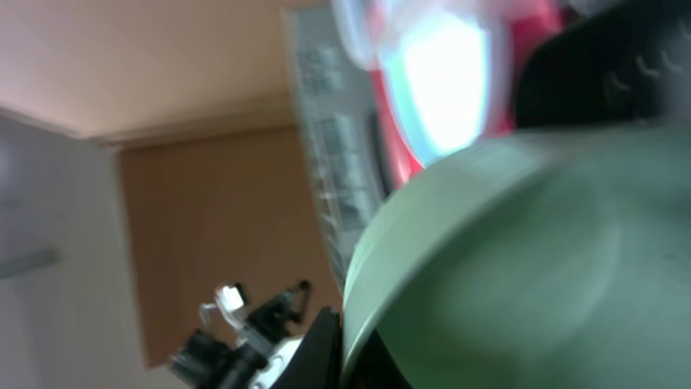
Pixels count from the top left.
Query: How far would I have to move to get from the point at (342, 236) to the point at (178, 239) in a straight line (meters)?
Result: about 0.818 meters
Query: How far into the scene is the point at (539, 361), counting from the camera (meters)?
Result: about 0.125 meters
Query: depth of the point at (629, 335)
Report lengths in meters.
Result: about 0.116 meters
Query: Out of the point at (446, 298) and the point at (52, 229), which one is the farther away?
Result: the point at (52, 229)
